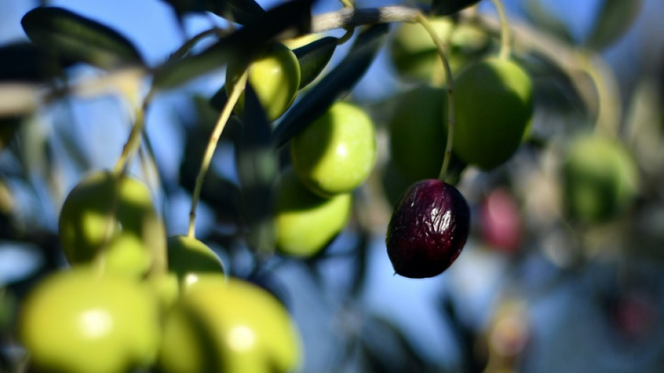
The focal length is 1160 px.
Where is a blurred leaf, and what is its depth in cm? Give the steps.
Location: (256, 173)
Edges: (248, 83), (262, 251)
Apparent size = √((262 − 248)² + (251 − 83)²) = 169 px
True size ≈ 3.1 cm
Distance from the camera = focal length × true size ÷ apparent size = 1160 × 3.1 ÷ 169 = 21.3 cm
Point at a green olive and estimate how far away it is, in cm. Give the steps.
Location: (491, 111)
Edges: (480, 167), (502, 59)
Apparent size = √((502 − 480)² + (167 − 59)²) = 110 px
True size ≈ 2.5 cm
Distance from the camera = focal length × true size ÷ apparent size = 1160 × 2.5 ÷ 110 = 26.4 cm
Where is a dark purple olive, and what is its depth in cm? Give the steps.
Location: (427, 229)
Edges: (407, 276), (446, 184)
Apparent size = √((446 − 407)² + (276 − 184)²) = 100 px
True size ≈ 2.0 cm
Distance from the camera = focal length × true size ÷ apparent size = 1160 × 2.0 ÷ 100 = 23.2 cm
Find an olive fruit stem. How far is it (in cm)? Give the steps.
Location: (213, 145)
Edges: (186, 235), (245, 70)
Apparent size = √((245 − 186)² + (235 − 70)²) = 175 px
True size ≈ 3.3 cm
Distance from the camera = focal length × true size ÷ apparent size = 1160 × 3.3 ÷ 175 = 21.9 cm
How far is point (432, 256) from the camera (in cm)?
23.6
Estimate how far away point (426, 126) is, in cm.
26.9
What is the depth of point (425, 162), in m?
0.270
